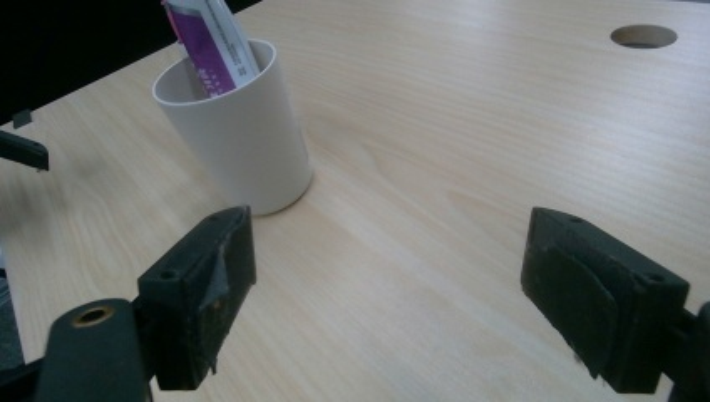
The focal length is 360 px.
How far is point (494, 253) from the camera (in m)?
0.205
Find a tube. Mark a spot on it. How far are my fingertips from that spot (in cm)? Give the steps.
Where the fingertips would meet: pixel (382, 228), depth ≈ 11.2 cm
Tube: pixel (208, 42), depth ≈ 21.8 cm
Ahead = object depth - fingertip depth = 21.8 - 11.2 = 10.6 cm
Right of the fingertips ≈ -9.7 cm
Down from the fingertips ≈ -10.5 cm
Total distance = √(ahead² + right² + down²) = √(10.6² + (-9.7)² + (-10.5)²) = 17.8 cm
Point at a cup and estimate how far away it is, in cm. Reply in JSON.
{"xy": [238, 143], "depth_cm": 21.0}
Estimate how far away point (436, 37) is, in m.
0.400
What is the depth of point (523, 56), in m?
0.342
